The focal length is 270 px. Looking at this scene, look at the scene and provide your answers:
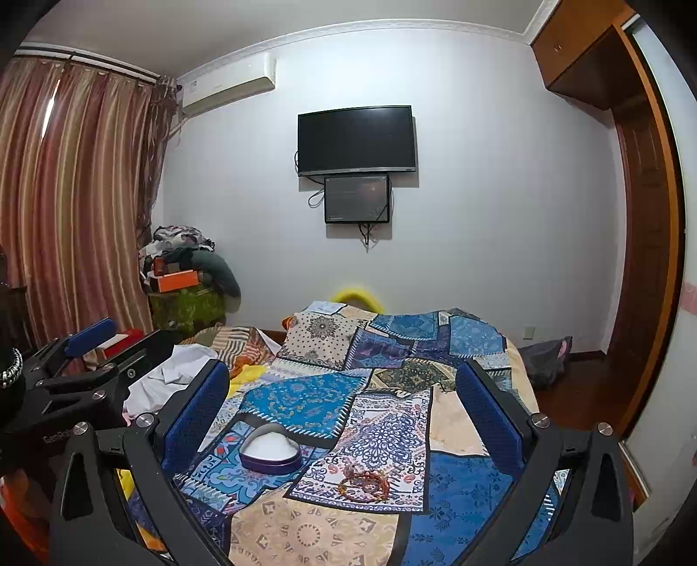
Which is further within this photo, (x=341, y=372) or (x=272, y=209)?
(x=272, y=209)

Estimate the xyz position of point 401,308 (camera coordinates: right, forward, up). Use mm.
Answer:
(400, 1709, -129)

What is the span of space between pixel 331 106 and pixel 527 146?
4.375ft

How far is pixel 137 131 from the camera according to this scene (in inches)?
58.40

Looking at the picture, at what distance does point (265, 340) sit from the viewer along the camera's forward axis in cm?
123.3

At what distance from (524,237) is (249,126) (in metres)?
2.07

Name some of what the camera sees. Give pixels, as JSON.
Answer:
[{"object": "patchwork cloth", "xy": [305, 531]}]

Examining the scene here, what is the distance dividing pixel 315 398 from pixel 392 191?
4.457 ft

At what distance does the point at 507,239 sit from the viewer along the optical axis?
144.0cm

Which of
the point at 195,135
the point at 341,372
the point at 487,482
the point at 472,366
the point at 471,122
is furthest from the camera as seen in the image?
the point at 195,135

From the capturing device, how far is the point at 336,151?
59.22 inches

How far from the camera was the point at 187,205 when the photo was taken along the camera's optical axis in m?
1.92

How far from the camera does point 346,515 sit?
0.23m

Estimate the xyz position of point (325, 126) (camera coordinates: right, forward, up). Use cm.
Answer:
(-9.1, 148.5, 102.3)

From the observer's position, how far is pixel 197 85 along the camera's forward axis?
4.984 feet

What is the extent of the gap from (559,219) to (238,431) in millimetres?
2006

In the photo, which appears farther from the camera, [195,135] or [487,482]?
[195,135]

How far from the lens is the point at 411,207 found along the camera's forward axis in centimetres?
155.1
